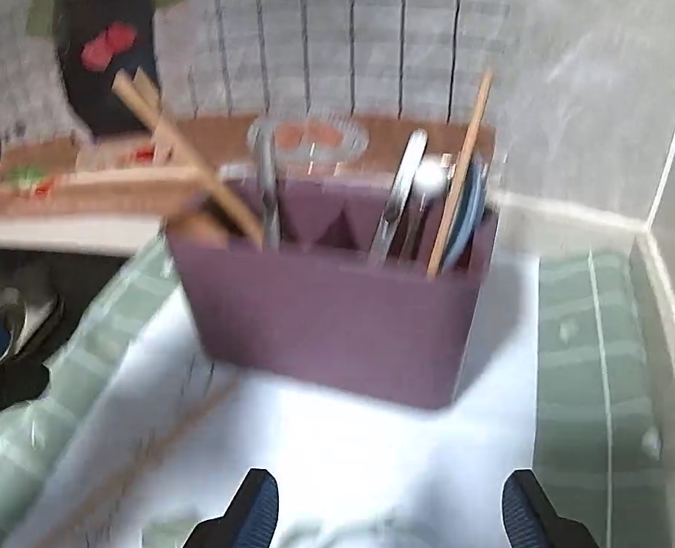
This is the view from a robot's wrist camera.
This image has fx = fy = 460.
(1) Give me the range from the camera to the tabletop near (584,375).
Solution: 26.5 cm
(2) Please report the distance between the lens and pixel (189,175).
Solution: 46.0 cm
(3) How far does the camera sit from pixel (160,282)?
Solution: 38.7 cm
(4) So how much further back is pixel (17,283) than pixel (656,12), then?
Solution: 12.3 cm
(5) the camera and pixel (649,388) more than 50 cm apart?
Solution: No
